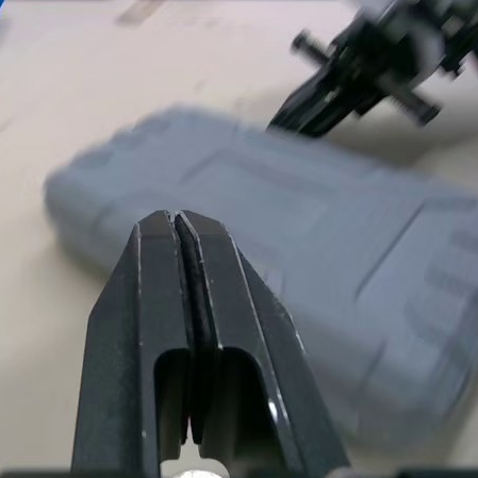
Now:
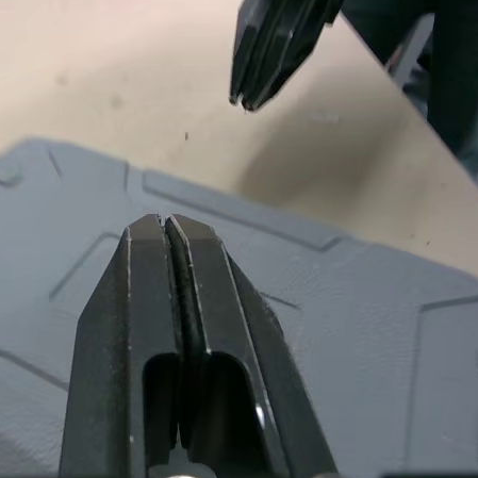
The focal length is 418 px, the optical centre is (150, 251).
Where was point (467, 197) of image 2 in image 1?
out of view
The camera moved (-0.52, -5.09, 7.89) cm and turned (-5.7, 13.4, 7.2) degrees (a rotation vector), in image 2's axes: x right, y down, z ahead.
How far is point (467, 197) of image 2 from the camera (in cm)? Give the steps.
In image 1: out of view, so can't triangulate
Depth by eye ≈ 24.1 cm
